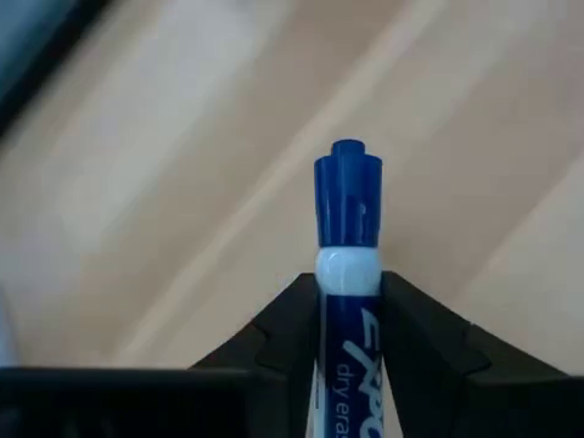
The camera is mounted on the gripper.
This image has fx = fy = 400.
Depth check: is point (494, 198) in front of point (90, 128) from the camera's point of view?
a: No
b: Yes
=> b
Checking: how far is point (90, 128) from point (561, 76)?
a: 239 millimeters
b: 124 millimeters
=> a
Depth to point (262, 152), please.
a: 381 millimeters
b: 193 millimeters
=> b
